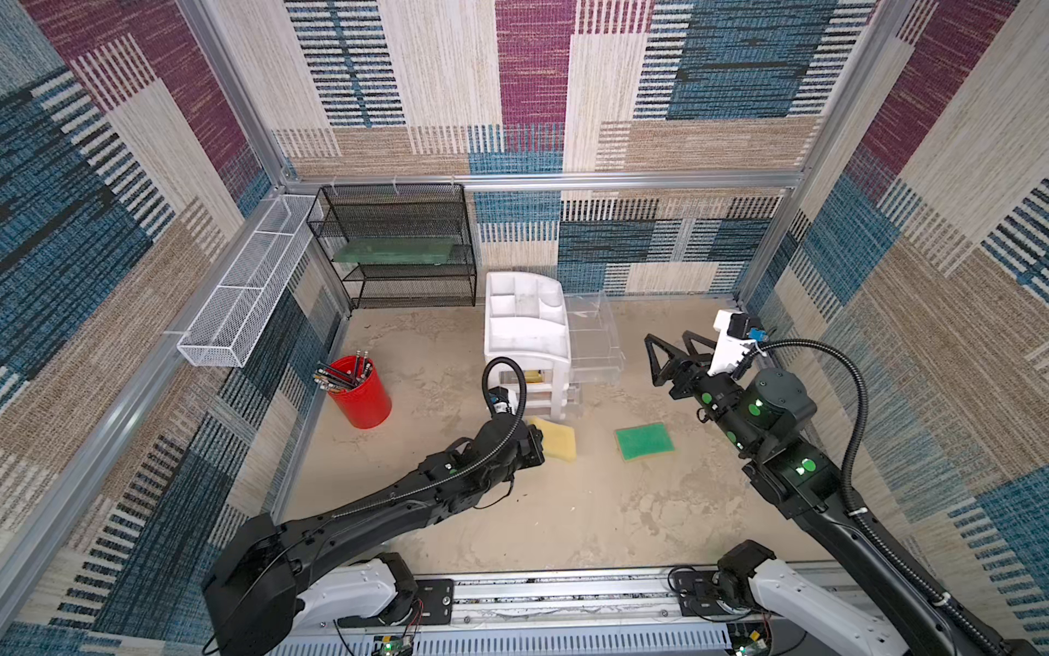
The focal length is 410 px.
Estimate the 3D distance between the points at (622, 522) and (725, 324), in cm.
48.7
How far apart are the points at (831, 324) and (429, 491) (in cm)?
91.4
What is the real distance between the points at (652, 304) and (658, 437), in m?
0.44
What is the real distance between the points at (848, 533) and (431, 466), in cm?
50.3
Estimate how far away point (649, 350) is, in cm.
63.2
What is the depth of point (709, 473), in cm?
90.5
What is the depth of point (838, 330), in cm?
89.8
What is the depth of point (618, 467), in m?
0.92
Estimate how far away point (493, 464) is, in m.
0.61
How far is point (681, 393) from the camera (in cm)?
59.6
